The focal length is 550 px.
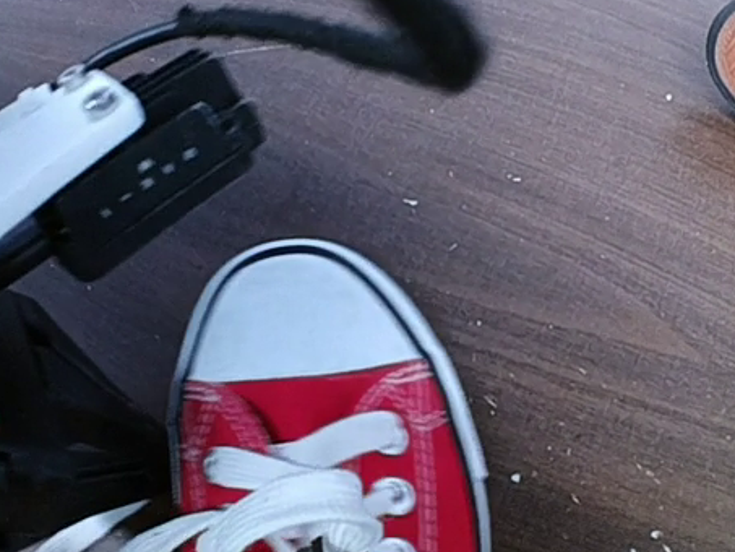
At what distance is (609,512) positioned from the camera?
161 millimetres

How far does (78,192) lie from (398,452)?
0.096 m

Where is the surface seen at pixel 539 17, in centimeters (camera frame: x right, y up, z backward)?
(10.4, 15.2, -29.1)

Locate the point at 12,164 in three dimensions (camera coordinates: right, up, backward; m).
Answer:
(-0.067, 0.021, -0.087)

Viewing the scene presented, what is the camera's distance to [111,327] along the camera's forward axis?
0.677ft

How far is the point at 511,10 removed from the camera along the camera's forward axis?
0.295m

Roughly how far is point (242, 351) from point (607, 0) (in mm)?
312

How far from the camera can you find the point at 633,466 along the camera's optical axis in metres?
0.167

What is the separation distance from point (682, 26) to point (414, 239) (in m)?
0.242

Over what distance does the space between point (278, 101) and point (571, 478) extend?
21.5 centimetres

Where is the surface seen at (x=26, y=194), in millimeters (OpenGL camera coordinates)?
(-60, 15, -84)

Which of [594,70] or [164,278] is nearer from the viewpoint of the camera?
[164,278]

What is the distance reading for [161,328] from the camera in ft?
0.670

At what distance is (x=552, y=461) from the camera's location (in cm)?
17.1

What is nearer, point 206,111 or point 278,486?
point 206,111

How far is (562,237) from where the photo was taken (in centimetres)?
21.4

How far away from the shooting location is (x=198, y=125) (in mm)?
101

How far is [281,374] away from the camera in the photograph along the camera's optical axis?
146mm

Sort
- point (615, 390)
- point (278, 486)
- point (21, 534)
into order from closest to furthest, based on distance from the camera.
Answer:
point (21, 534) → point (278, 486) → point (615, 390)

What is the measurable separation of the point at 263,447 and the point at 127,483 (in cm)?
4.5

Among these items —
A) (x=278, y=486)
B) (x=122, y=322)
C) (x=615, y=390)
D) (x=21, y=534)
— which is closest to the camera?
(x=21, y=534)

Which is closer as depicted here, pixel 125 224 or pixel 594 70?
pixel 125 224

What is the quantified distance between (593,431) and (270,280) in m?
0.120
